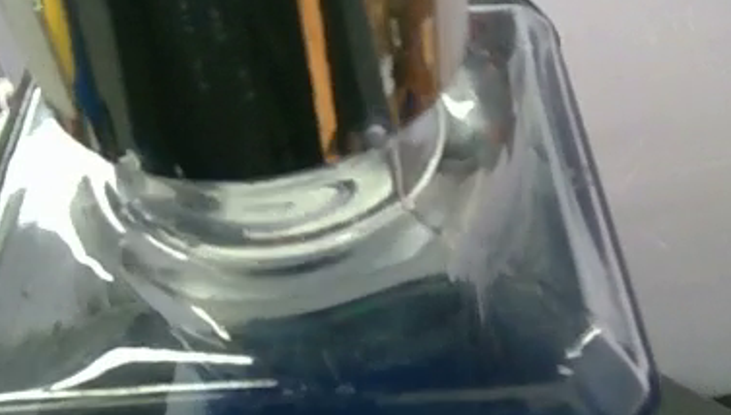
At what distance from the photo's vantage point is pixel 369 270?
0.072 m

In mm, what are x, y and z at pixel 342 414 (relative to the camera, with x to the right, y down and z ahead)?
(-2, 17, 67)

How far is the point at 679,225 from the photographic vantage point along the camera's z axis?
66.4cm

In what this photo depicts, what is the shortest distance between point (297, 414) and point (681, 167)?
632mm

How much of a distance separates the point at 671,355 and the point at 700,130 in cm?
20.1

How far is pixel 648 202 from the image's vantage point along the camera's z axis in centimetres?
66.2

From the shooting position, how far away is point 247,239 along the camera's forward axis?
72 millimetres

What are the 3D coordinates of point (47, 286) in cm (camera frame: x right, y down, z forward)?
(-2.8, 0.7, 7.4)

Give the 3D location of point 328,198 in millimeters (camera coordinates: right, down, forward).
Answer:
(-3, -1, 69)

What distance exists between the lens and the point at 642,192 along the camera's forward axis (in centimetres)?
65.8

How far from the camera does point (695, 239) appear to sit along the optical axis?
2.185ft

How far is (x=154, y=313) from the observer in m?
0.071

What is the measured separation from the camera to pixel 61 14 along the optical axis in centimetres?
5.8

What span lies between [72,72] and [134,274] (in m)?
0.020

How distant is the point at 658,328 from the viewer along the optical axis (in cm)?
70.2
